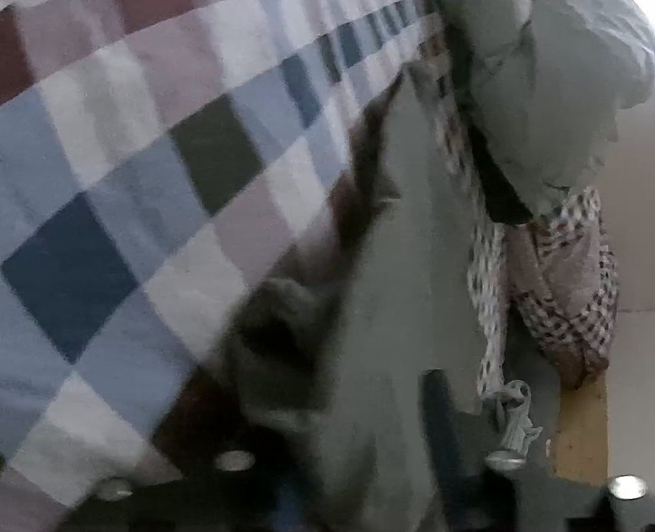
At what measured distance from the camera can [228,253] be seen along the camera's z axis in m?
0.104

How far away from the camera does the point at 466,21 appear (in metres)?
0.381

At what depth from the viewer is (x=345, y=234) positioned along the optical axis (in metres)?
0.156

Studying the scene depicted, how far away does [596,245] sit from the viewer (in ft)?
3.095

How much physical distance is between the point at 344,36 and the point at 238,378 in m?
0.178

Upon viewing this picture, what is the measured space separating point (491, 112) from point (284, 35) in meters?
0.384

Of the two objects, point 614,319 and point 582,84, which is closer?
point 582,84

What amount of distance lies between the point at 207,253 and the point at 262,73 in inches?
2.19

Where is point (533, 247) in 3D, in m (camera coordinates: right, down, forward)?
(0.481, -0.047, 0.882)

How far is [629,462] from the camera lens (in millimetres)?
1010

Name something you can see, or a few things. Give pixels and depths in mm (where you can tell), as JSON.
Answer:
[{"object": "grey-green garment", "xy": [408, 322]}, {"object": "pale puffy jacket", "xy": [529, 33], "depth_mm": 382}, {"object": "checkered bedspread", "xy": [59, 228], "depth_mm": 67}]

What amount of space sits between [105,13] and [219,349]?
85 millimetres

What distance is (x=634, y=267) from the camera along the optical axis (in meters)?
1.338

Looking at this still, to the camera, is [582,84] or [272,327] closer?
[272,327]

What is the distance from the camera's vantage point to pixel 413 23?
0.325 meters

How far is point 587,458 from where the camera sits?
106.8 centimetres

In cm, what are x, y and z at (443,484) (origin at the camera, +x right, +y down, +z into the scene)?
(2.4, 4.7, 7.8)

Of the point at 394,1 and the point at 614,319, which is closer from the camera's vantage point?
the point at 394,1
